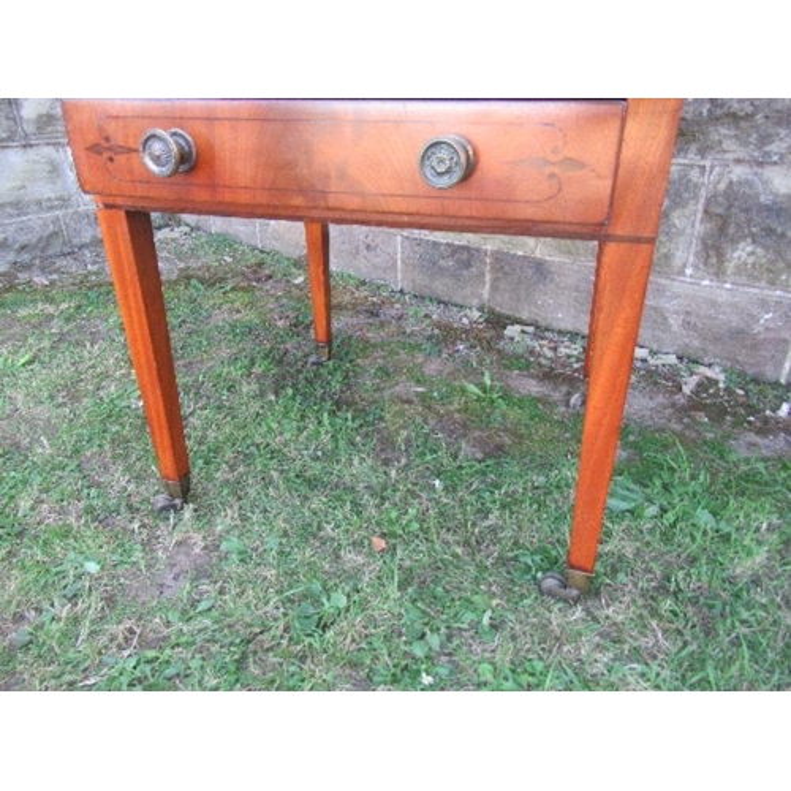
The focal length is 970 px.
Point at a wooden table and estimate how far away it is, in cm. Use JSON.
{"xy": [391, 190], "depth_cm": 95.3}
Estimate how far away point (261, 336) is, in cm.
180.3
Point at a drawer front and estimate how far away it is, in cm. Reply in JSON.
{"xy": [358, 157], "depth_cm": 94.7}
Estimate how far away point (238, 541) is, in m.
1.225
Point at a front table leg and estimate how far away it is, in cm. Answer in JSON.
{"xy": [605, 401], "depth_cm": 99.5}
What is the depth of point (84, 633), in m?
1.108
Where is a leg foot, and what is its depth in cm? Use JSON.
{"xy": [565, 584], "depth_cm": 113.6}
